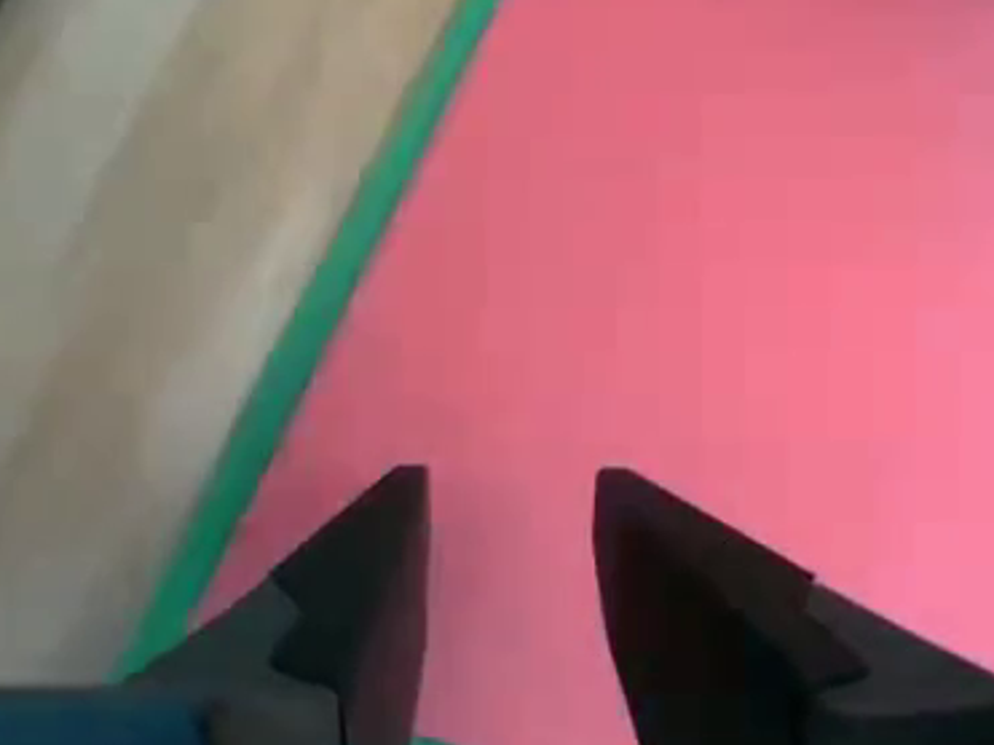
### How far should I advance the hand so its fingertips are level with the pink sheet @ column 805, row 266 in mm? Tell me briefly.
The pink sheet @ column 805, row 266: 64 mm.

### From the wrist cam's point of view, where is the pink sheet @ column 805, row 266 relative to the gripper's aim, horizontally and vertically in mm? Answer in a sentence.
Adjust 57 mm to the right and 16 mm up.

